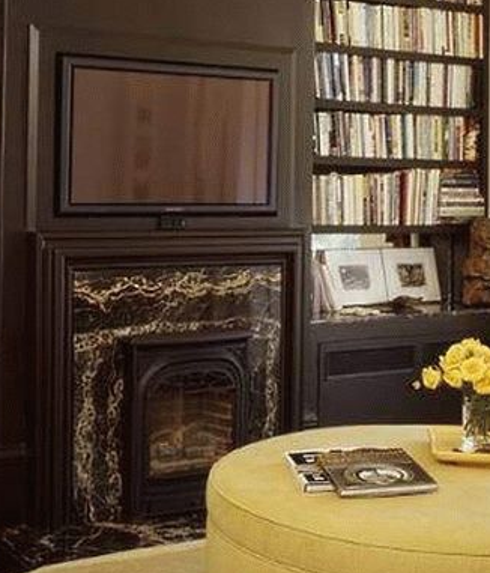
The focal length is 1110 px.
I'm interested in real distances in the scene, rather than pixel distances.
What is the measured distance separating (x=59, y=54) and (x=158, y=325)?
3.41ft

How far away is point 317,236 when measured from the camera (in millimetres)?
5092

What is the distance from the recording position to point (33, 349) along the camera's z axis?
384 cm

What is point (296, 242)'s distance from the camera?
442 centimetres

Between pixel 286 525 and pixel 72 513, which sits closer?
pixel 286 525

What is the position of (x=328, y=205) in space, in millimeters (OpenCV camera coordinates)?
(363, -355, 4884)

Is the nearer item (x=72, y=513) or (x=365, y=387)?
(x=72, y=513)

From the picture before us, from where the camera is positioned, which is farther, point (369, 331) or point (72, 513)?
point (369, 331)

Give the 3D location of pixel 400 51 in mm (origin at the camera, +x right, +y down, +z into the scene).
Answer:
(698, -1054, 5033)

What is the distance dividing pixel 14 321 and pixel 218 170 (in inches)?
38.9

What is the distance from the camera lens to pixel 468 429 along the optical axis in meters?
2.98

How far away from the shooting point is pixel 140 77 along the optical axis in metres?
4.06

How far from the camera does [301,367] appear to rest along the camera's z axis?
4.46m

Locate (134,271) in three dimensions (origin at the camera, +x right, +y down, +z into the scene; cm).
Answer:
(-40, -5, 403)

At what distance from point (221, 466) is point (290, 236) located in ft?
5.65

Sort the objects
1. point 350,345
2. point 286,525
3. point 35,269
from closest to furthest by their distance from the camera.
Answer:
point 286,525 → point 35,269 → point 350,345

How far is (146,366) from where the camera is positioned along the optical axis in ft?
13.3

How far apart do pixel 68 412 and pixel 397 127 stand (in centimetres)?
212

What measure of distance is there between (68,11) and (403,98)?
1794mm

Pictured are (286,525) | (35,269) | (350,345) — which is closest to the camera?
(286,525)

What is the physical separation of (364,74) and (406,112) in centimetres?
30

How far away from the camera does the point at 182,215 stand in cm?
415

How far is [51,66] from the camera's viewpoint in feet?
12.6
